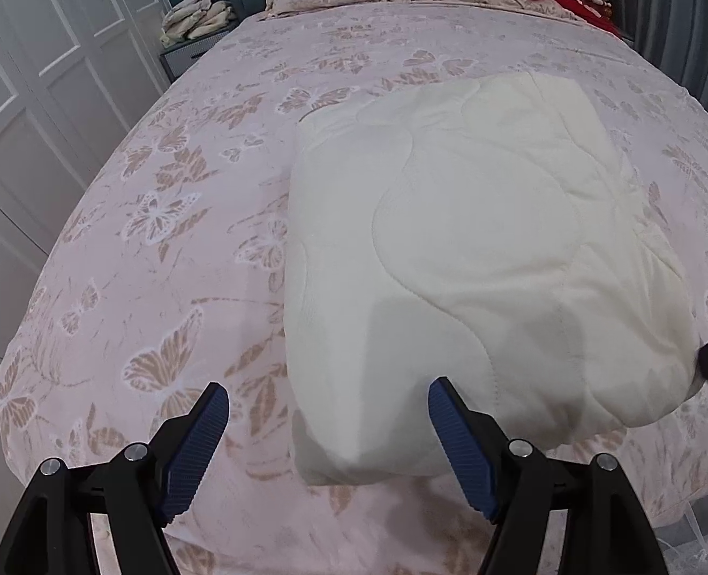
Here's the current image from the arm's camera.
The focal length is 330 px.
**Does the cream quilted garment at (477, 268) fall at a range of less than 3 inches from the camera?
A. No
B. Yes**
A.

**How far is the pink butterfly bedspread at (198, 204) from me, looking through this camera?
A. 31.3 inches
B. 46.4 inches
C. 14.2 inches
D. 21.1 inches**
C.

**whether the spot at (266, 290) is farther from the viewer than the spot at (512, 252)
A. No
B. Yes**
B.

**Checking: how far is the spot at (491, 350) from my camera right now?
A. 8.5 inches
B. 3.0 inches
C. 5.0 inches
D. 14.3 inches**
C.

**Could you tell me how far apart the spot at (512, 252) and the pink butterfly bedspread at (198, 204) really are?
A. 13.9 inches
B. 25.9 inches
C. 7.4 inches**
A.

